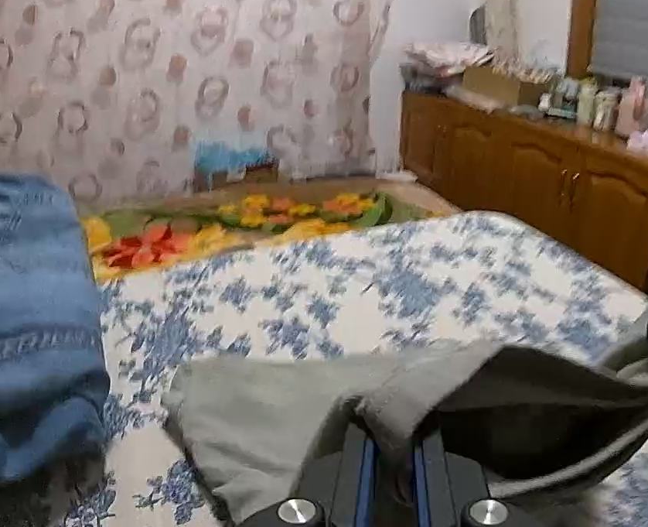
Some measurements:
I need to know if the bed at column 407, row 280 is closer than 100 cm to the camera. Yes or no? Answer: yes
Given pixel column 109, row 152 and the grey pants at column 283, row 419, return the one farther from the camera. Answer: I'd go with pixel column 109, row 152.
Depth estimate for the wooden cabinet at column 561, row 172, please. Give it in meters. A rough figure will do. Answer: Somewhere near 1.53 m.
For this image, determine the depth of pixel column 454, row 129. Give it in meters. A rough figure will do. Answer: That's 2.05 m.
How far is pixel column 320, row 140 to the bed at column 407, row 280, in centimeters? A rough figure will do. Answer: It's about 193 cm.
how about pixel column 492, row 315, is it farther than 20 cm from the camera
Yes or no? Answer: yes
